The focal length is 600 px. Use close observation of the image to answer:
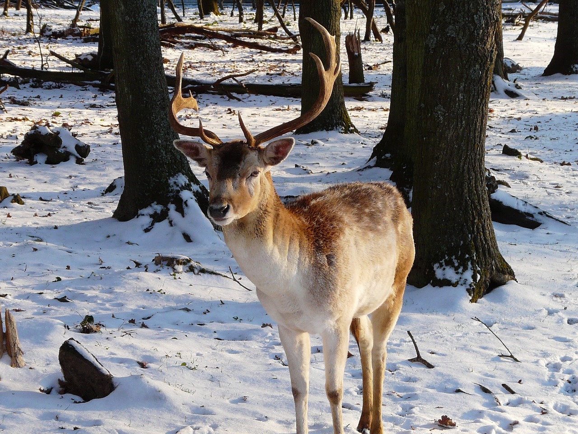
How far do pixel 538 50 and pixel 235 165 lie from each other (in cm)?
2782

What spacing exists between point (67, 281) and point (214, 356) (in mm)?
2356

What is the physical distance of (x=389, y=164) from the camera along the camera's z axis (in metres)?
10.4

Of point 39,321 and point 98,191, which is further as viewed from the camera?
point 98,191

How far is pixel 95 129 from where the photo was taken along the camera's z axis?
1399 cm

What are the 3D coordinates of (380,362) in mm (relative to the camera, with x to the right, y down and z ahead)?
(717, 1143, 4699)

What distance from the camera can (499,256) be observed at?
6996 mm

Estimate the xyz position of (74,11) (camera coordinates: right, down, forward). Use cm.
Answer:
(-1287, -1230, 3597)

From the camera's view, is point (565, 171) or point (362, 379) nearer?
point (362, 379)

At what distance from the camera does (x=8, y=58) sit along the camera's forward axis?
19562mm

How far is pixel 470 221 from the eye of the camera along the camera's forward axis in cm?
671

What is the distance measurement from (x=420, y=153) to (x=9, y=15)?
30642 millimetres

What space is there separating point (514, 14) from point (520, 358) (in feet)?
123

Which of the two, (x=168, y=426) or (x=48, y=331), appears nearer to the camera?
(x=168, y=426)

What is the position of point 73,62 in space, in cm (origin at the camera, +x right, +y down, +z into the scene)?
(-650, -466, 1805)

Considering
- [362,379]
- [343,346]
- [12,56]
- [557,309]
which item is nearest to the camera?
[343,346]

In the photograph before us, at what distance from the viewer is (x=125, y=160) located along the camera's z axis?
861cm

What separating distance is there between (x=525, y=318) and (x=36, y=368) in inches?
189

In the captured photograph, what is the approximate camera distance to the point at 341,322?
4043 mm

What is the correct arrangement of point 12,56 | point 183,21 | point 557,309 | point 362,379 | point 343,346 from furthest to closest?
point 183,21 > point 12,56 > point 557,309 > point 362,379 > point 343,346

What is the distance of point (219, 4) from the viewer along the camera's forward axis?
42.8 m

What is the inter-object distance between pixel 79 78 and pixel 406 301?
45.8 ft

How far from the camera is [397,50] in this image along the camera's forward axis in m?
10.9
